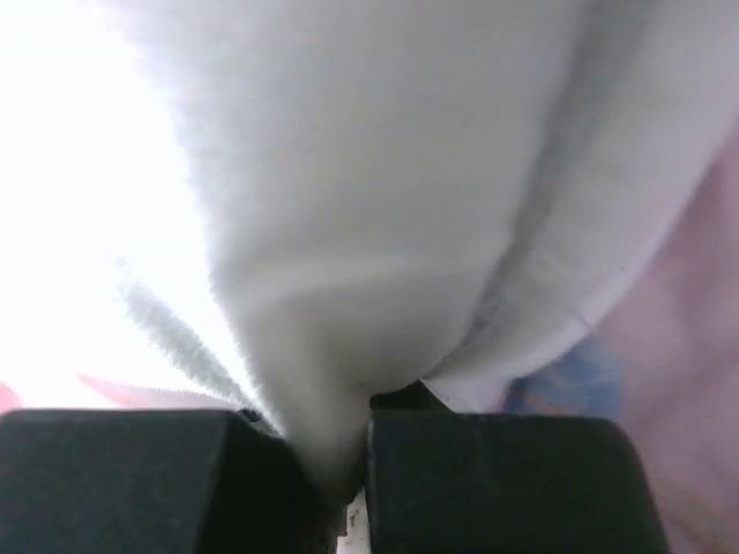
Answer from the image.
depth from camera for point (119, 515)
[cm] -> 3.0 cm.
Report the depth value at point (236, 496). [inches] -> Depth: 1.4 in.
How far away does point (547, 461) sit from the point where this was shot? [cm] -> It's 3.2 cm away.
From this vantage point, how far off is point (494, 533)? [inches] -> The camera is 1.1 in from point (494, 533).
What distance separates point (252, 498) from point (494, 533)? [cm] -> My estimate is 2.2 cm.
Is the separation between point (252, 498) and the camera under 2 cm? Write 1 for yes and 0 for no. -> 0
